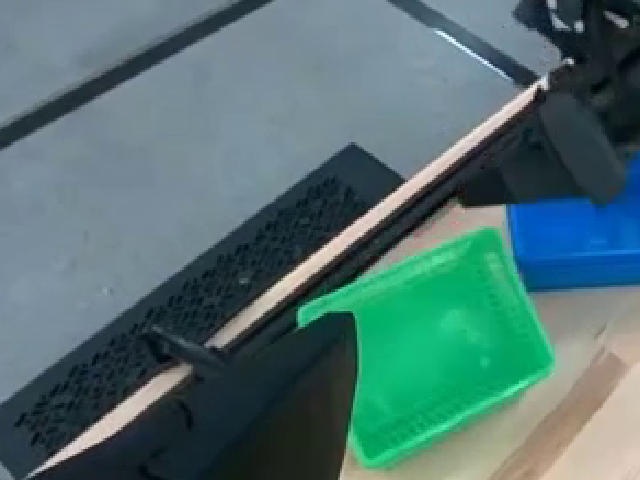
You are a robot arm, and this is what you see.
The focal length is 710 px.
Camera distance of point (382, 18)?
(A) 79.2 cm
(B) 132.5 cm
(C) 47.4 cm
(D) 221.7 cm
D
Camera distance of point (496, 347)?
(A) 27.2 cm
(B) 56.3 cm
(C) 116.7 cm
B
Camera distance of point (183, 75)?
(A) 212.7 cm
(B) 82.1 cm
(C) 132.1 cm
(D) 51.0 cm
A
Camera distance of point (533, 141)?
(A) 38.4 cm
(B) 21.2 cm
A
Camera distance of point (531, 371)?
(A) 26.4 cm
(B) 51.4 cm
B
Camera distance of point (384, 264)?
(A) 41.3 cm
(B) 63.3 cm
B
